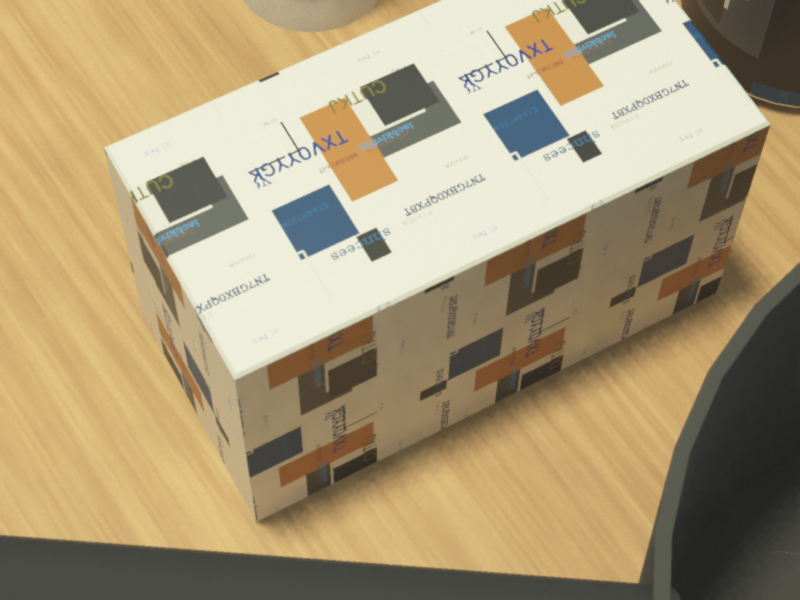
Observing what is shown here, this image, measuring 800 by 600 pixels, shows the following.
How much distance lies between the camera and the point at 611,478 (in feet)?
1.552

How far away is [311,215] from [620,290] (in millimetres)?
89

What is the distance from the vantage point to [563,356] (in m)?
0.480

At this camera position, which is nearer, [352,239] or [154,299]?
[352,239]

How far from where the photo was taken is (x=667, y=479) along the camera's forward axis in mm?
348

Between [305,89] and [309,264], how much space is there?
46 mm

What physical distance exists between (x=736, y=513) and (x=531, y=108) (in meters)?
0.115

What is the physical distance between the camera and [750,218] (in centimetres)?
51.0

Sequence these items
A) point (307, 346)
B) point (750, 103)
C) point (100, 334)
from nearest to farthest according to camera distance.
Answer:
point (307, 346) < point (750, 103) < point (100, 334)

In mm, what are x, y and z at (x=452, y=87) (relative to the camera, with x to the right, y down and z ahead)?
(12, -48, 432)

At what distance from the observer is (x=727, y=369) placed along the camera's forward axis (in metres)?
0.359

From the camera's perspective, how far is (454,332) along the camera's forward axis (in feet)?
1.423

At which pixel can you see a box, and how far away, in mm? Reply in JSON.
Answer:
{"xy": [430, 223], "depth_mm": 414}

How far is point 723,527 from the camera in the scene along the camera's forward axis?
1.518 ft

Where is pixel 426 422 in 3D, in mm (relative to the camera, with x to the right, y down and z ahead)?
(7, 30, 469)

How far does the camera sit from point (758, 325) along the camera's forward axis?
0.364m

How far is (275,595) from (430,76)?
0.152 meters

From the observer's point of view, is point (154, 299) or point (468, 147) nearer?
point (468, 147)
